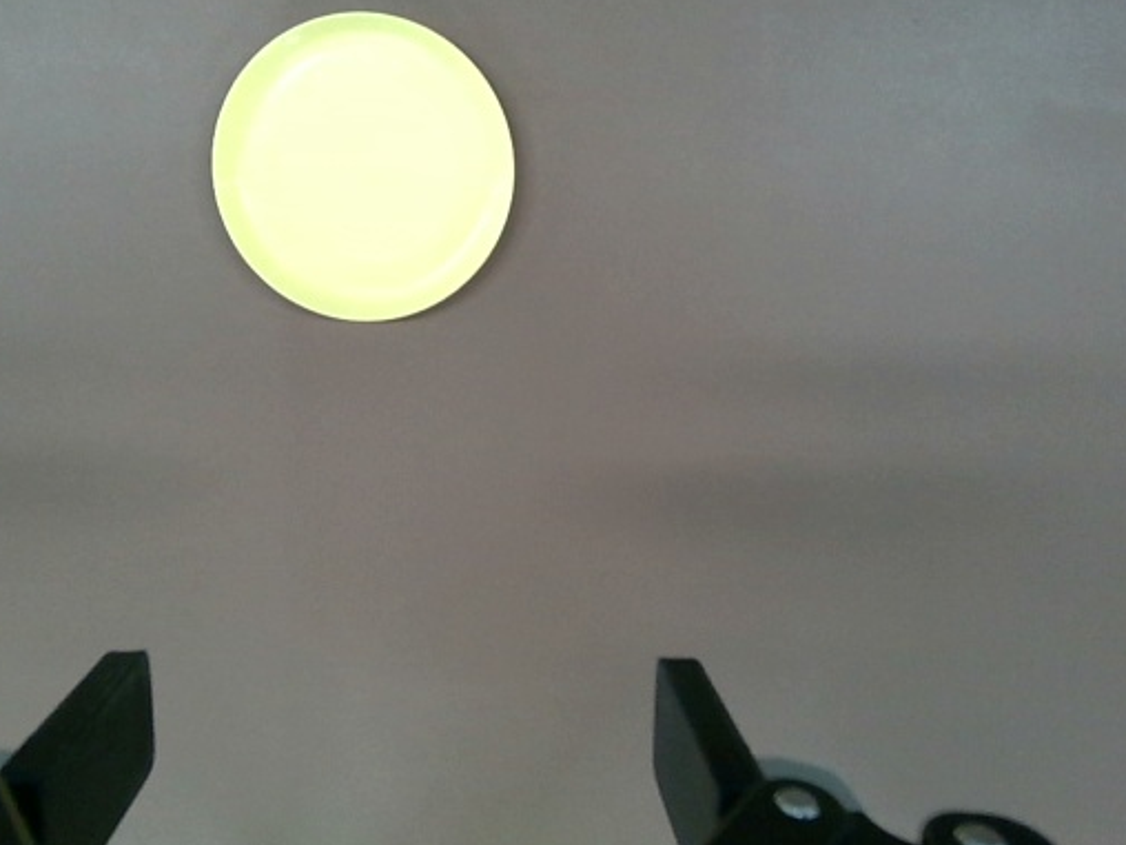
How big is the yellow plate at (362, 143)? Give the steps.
Physical size ~ 18.5 cm
Edges: (254, 58), (470, 274)
Apparent size = sqrt((470 - 254)**2 + (274 - 58)**2) = 305 px
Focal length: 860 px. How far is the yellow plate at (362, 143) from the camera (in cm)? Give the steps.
Distance = focal length * physical size / apparent size = 860 * 18.5 / 305 = 52.2 cm
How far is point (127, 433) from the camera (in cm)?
58.4
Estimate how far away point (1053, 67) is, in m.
0.524
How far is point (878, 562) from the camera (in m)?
0.597
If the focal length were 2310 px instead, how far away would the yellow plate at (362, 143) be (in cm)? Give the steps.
Distance = focal length * physical size / apparent size = 2310 * 18.5 / 305 = 140.1 cm
